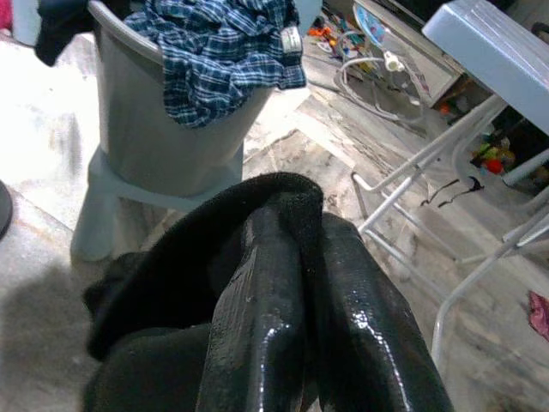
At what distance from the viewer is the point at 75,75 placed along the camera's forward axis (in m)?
1.134

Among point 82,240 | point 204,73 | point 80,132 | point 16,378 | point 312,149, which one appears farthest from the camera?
point 312,149

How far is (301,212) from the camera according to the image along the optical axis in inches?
3.17

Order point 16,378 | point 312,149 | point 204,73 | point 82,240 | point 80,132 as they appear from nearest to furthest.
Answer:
1. point 204,73
2. point 16,378
3. point 82,240
4. point 80,132
5. point 312,149

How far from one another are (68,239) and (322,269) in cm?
90.3

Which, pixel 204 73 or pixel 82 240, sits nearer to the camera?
pixel 204 73

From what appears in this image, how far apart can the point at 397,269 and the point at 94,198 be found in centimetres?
100.8

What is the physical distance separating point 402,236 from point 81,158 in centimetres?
115.7

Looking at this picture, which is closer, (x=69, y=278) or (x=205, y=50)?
(x=205, y=50)

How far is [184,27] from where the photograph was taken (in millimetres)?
433

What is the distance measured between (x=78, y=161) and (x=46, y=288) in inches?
14.47

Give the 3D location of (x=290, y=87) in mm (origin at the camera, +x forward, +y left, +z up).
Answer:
(474, -18, 161)

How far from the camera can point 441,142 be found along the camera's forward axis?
36.76 inches

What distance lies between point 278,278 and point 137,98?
19.41 inches

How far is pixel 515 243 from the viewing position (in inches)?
39.53

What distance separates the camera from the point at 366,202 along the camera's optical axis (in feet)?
4.600

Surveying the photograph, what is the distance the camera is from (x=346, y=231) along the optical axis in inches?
3.04

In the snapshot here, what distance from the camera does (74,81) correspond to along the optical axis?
111.8 cm

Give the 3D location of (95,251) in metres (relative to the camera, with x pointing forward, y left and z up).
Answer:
(0.797, 0.415, -0.107)

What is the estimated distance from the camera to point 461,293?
1.061 metres

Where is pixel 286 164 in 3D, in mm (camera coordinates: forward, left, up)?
(1329, -35, 156)

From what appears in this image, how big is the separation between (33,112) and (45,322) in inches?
24.32

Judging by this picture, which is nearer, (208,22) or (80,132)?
(208,22)
